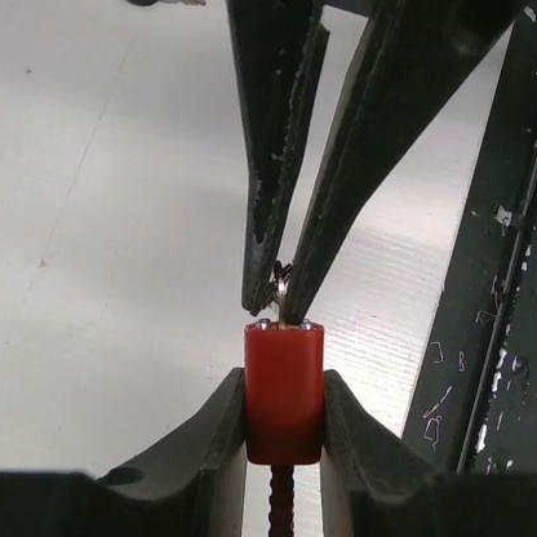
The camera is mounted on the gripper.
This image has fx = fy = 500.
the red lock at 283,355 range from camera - 11 centimetres
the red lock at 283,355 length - 3 centimetres
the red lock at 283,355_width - 2 centimetres
